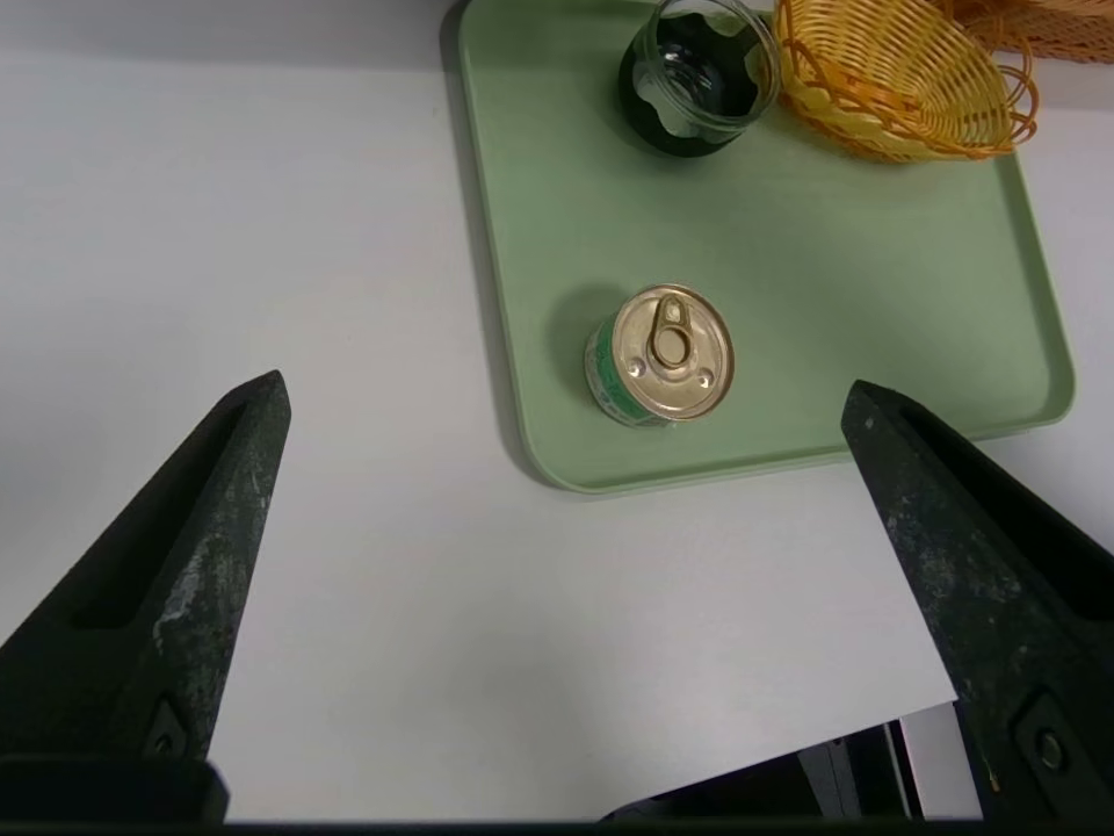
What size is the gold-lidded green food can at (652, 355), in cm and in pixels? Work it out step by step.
Real size ≈ 7.1 cm
Edges: (586, 368), (730, 342)
Apparent size = √((730 - 586)² + (368 - 342)²) = 146 px
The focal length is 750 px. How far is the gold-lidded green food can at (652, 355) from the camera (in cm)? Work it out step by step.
Distance = focal length × real size / apparent size = 750 × 7.1 / 146 = 36.5 cm
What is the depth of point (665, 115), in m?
0.373
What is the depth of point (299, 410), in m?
0.327
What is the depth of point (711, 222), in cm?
41.5
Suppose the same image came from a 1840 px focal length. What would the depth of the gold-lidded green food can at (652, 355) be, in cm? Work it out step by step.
Distance = focal length × real size / apparent size = 1840 × 7.1 / 146 = 89.5 cm
